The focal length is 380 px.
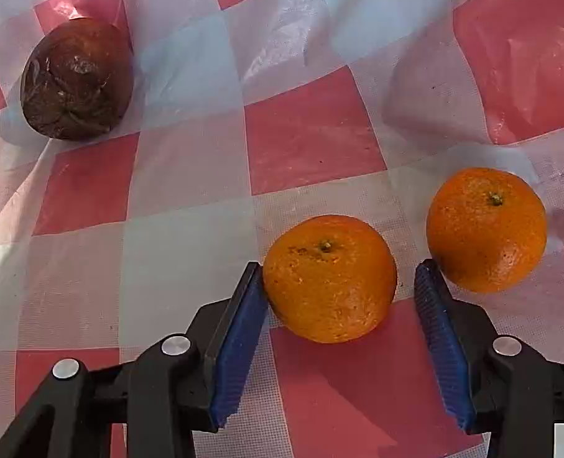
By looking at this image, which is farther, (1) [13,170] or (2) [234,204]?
(1) [13,170]

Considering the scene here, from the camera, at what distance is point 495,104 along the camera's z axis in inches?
4.30

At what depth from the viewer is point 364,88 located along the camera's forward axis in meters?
0.160

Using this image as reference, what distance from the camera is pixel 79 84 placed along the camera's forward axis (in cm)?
15.0

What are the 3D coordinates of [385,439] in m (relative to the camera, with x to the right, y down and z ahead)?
(0.028, 0.064, 0.101)

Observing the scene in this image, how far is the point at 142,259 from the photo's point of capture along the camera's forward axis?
0.147 m

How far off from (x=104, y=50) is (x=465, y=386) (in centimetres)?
18.9

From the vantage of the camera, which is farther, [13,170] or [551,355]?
[13,170]

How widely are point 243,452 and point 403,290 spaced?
0.248ft

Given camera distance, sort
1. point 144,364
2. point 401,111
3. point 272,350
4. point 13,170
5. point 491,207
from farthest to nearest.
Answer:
point 13,170, point 401,111, point 272,350, point 491,207, point 144,364

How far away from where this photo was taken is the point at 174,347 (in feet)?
0.257

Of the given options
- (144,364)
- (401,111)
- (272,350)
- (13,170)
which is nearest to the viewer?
(144,364)

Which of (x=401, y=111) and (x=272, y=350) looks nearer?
(x=272, y=350)

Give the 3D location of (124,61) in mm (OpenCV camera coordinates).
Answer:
(-82, -79, 167)

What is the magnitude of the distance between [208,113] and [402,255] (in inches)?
4.61

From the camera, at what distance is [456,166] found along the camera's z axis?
137 millimetres

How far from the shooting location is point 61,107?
0.157 meters

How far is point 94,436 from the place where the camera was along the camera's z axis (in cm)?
6.2

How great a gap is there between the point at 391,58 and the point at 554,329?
0.125 meters

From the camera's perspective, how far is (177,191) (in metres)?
0.162

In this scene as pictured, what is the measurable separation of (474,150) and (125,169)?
15.4 cm

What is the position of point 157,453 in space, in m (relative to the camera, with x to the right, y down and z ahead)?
(-0.021, 0.036, 0.052)

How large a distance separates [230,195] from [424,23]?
10.3 cm
